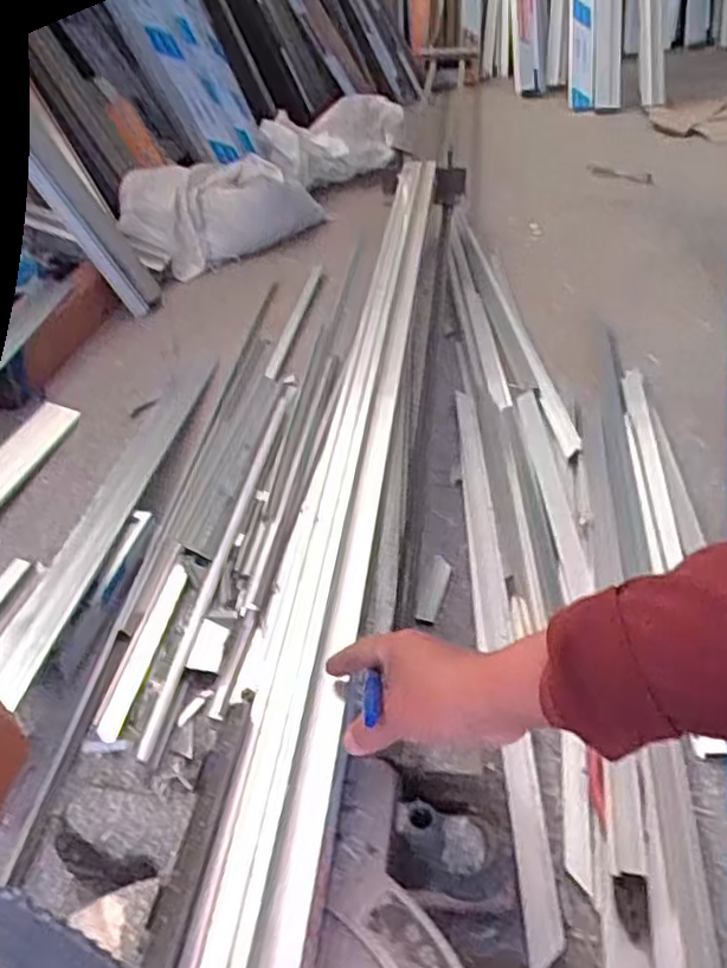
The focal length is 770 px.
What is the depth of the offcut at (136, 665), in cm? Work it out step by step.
Endpoints: (181, 564), (101, 741)
True span ≈ 20.9 cm
Span in the image = √((181 - 101)² + (741 - 564)²) = 194 px
Distance = focal length × true span / span in the image = 770 × 20.9 / 194 = 83.0 cm
